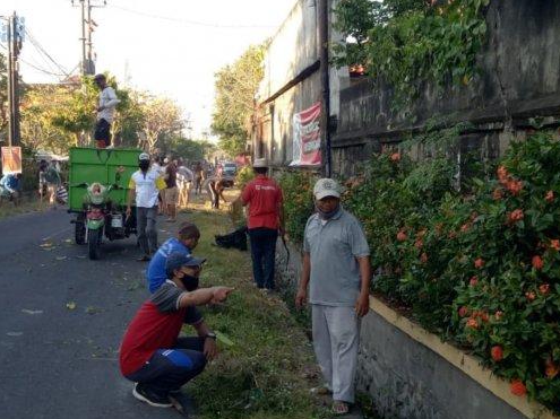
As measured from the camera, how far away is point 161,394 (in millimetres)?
5398

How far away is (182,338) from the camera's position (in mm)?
5730

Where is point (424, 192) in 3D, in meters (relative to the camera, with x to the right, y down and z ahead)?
(1.30, -0.15, 6.39)

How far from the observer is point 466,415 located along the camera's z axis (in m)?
4.11

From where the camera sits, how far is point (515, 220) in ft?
11.6

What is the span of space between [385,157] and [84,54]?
32943 mm

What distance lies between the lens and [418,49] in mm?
7707

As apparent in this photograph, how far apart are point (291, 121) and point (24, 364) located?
49.8 ft

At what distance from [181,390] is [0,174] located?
83.9ft

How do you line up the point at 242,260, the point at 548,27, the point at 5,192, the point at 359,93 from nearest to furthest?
the point at 548,27 → the point at 359,93 → the point at 242,260 → the point at 5,192

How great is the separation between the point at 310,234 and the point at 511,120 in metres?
1.84

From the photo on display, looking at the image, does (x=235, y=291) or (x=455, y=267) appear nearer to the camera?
(x=455, y=267)

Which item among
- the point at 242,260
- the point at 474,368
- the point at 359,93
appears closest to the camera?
the point at 474,368

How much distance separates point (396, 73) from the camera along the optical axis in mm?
8606

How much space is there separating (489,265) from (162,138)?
232 feet

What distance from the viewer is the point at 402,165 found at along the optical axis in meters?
7.63

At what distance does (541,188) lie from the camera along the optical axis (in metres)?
3.49

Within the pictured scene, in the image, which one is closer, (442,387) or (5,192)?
(442,387)

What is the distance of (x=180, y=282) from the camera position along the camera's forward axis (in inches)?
210

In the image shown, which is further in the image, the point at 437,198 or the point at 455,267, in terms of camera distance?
the point at 437,198

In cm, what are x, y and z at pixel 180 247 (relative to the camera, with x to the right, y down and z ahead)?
(-78, 30, 546)

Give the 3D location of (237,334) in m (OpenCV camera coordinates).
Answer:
(-0.45, 1.31, 7.31)

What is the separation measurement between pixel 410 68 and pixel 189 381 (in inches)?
176
